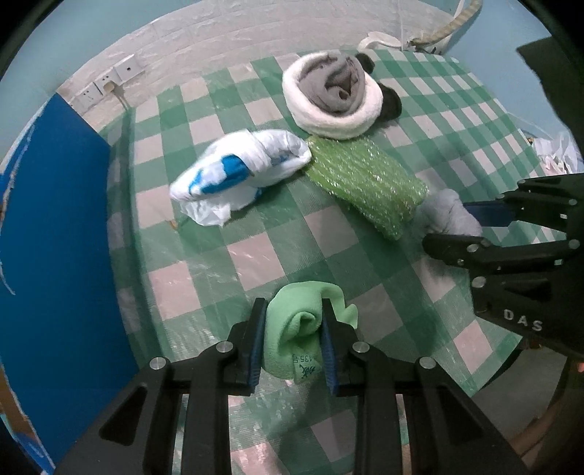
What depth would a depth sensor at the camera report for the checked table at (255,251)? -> approximately 154 millimetres
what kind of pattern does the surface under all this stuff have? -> it has a green and white checked pattern.
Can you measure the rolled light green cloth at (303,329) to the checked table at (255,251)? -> approximately 73 millimetres
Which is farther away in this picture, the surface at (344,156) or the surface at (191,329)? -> the surface at (344,156)
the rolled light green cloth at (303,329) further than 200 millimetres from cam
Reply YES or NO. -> NO
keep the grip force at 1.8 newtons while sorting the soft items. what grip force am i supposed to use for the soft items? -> use a grip force of 1.8 newtons.
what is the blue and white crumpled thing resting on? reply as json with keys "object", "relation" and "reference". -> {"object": "blue and white crumpled thing", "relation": "on", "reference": "green and white checked surface"}
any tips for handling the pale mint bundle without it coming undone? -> pinch it gently around the middle and keep a steady hold so the soft folds stay together.
